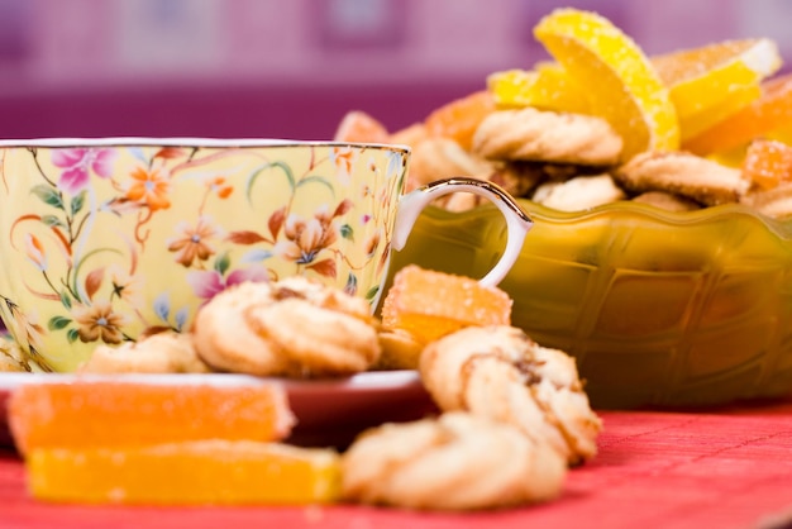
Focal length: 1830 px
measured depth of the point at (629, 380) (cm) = 52
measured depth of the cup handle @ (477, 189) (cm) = 46
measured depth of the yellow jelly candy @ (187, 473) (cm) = 34
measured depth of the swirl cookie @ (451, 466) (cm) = 33
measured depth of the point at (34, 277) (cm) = 44
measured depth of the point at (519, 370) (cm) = 39
